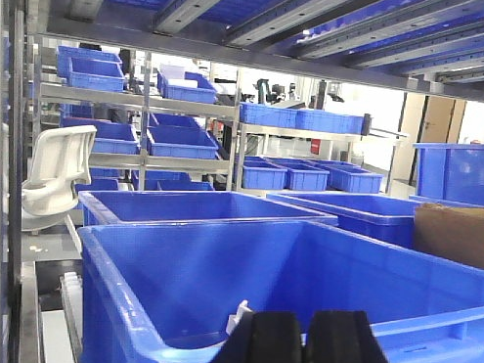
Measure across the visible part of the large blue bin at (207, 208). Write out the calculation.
Physical size: about 38.3 cm
Opposite edges: (83, 208), (304, 208)
Apparent size = 304 - 83 = 221 px
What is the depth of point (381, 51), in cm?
109.0
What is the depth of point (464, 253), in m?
0.724
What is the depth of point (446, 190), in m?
1.292
